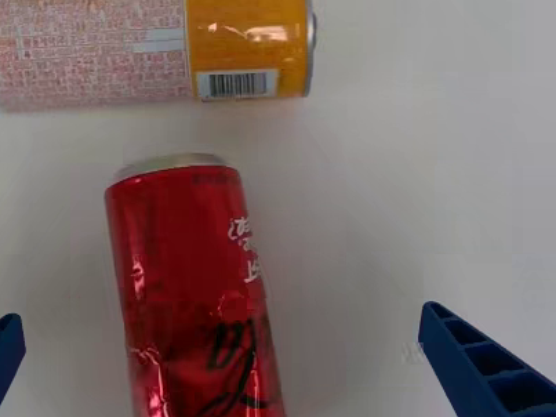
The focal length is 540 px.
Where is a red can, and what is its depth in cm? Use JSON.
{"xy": [204, 381], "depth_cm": 16.8}
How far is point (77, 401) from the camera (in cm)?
21.6
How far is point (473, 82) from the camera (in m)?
0.243
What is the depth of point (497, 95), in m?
0.241
